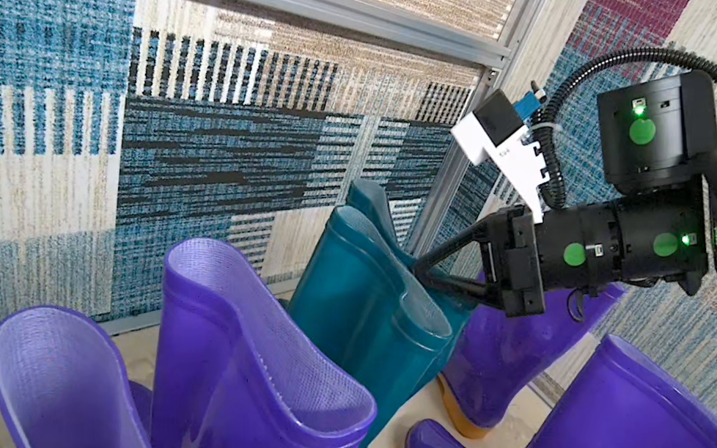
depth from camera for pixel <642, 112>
30 cm.
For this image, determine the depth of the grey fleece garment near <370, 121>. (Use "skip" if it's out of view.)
skip
